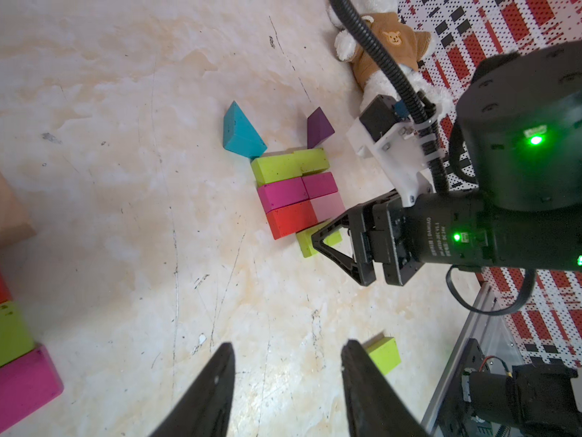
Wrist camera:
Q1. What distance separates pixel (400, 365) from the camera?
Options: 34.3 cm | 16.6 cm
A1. 34.3 cm

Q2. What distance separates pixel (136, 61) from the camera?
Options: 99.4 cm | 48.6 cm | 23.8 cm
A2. 23.8 cm

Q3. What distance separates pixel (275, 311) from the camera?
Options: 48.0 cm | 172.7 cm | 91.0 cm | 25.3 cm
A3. 25.3 cm

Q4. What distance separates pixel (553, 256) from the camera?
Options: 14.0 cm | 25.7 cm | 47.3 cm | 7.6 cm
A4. 14.0 cm

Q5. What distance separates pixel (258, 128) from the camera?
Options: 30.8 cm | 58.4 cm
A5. 30.8 cm

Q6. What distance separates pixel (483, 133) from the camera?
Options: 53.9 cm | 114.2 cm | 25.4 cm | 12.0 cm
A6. 12.0 cm

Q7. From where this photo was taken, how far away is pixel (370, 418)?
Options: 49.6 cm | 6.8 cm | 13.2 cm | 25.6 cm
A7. 6.8 cm

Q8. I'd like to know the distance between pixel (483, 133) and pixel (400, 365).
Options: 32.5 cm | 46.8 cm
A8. 32.5 cm

